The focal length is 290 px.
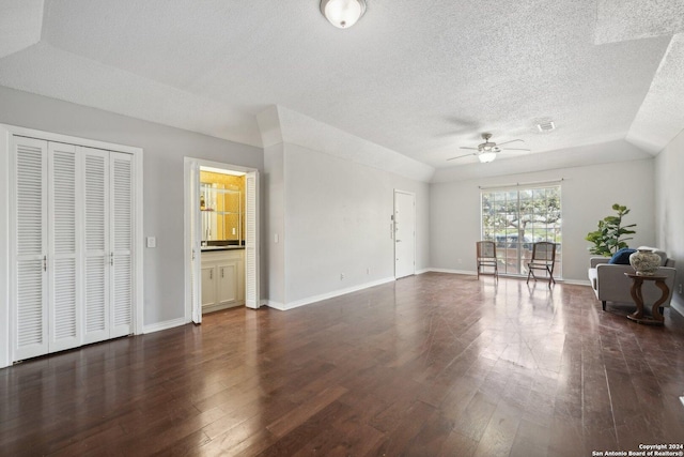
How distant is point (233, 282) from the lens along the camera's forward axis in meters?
4.71

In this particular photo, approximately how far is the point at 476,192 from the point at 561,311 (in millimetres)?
4014

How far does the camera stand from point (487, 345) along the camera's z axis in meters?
3.00

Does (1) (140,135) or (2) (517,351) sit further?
(1) (140,135)

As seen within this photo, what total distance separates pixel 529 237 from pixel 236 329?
6.64m

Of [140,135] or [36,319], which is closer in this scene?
[36,319]

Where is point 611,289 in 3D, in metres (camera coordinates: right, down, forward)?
(3.78, 0.85, 4.05)

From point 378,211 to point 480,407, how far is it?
461 centimetres

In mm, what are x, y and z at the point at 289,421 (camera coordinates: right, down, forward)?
(-337, 1226, 1847)

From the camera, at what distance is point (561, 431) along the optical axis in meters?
1.72

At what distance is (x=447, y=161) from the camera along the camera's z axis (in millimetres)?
6707

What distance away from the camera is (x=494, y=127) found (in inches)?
177

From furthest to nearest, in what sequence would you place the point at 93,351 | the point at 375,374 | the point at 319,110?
the point at 319,110, the point at 93,351, the point at 375,374

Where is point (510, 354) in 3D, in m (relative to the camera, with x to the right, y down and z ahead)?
(1.61, 1.21, 2.78)

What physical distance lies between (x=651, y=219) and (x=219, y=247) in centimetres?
787

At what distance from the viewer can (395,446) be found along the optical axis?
63.4 inches

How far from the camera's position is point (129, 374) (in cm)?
249

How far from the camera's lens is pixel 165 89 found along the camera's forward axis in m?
3.23

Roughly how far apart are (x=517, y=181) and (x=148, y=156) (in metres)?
7.38

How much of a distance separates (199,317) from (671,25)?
5383 mm

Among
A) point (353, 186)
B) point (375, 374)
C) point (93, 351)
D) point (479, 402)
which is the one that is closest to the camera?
point (479, 402)

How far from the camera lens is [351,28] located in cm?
228

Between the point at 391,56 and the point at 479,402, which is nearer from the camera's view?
the point at 479,402
